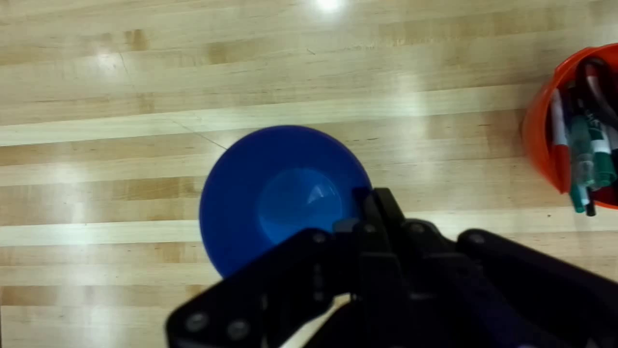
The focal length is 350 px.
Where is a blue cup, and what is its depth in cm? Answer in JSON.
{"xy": [286, 175], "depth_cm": 19.6}
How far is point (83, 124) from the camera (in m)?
0.459
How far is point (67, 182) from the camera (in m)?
0.467
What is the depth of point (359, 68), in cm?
40.3
